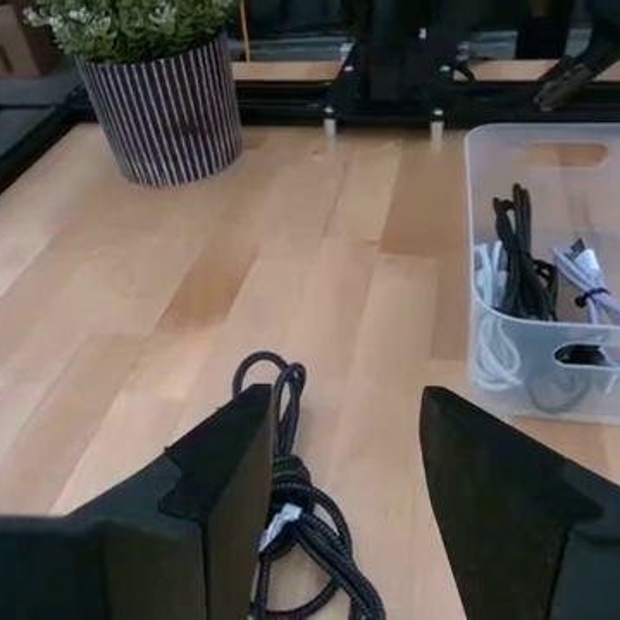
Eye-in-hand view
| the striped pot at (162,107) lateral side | left |
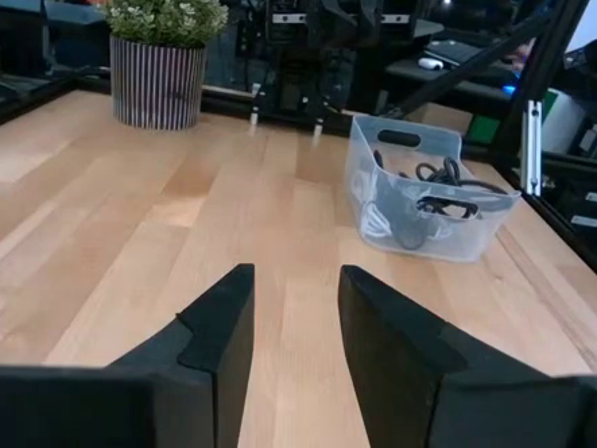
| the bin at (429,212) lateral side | right |
